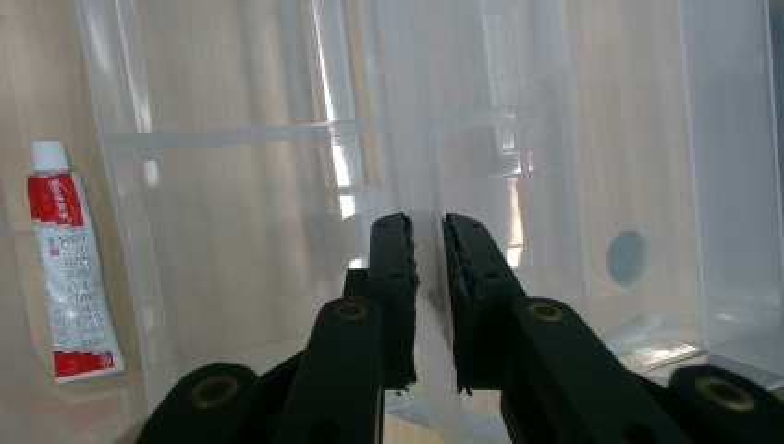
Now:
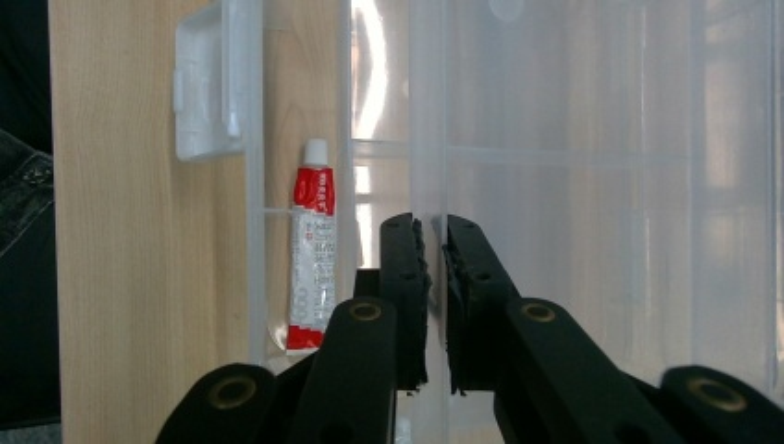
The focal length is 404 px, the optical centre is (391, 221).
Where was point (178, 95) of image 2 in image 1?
out of view
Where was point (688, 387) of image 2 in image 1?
on the gripper
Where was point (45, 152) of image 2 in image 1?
out of view
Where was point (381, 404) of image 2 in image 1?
on the gripper
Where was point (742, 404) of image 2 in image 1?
on the gripper
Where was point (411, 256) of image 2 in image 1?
on the gripper
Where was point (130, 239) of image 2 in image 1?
out of view
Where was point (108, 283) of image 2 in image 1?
out of view
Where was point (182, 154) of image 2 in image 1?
out of view
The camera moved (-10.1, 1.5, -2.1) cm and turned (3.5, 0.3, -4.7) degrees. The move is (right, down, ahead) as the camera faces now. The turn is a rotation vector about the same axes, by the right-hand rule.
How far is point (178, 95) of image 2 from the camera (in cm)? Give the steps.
In image 1: out of view, so can't triangulate
Depth by eye ≈ 19.1 cm
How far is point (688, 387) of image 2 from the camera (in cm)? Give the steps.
In image 1: it moves with the camera, so can't triangulate
Depth by eye ≈ 5.6 cm
